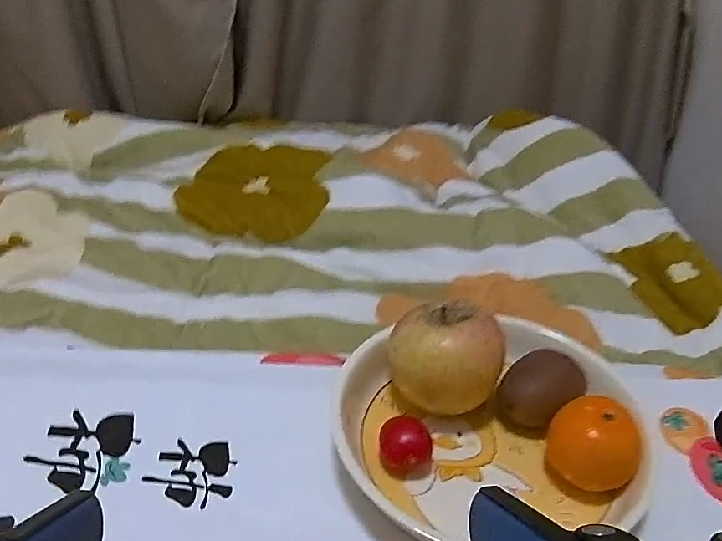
[request] If this photo were flipped vertically, top to bottom, would the cherry tomato at (405, 444) be on the right or left side of the orange at (593, 441)?
A) left
B) right
[reply] A) left
[request] Is the orange at (593, 441) closer to the image's left edge than to its right edge?
A) no
B) yes
[reply] A) no
[request] After setting the jaws for the cherry tomato at (405, 444) and then reaching for the apple, is the jaw gap too wide or too narrow?
A) too narrow
B) too wide
[reply] A) too narrow
[request] Which way should the gripper drift, left or right, to bump into the kiwi?
A) right
B) left
[reply] A) right
[request] If the aim is to nudge the cherry tomato at (405, 444) so it ends up further from the kiwi, should the gripper contact the cherry tomato at (405, 444) on its left or right side from the camera's perspective?
A) right
B) left
[reply] A) right
